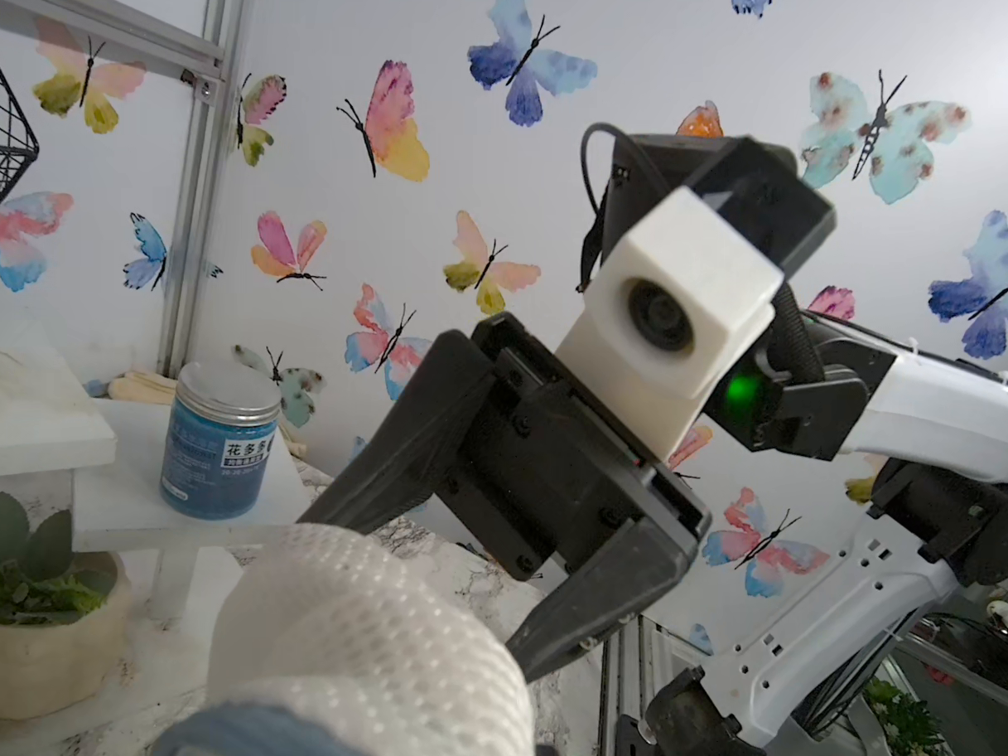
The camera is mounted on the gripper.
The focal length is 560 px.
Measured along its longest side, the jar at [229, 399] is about 0.100 m.
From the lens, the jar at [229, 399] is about 0.354 m away.
